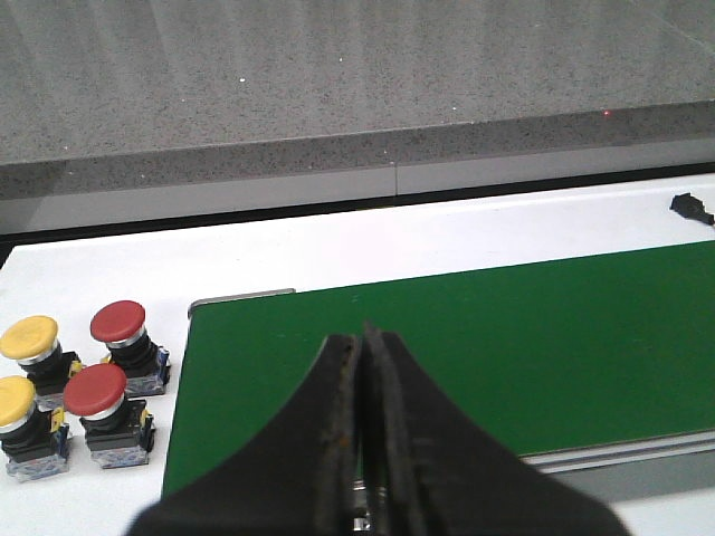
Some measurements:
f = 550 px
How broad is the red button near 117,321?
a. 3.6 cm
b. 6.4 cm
a. 3.6 cm

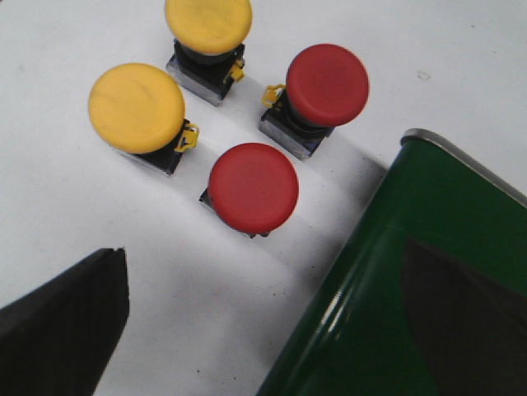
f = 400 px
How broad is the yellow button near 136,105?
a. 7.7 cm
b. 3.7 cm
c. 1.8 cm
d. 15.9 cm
b. 3.7 cm

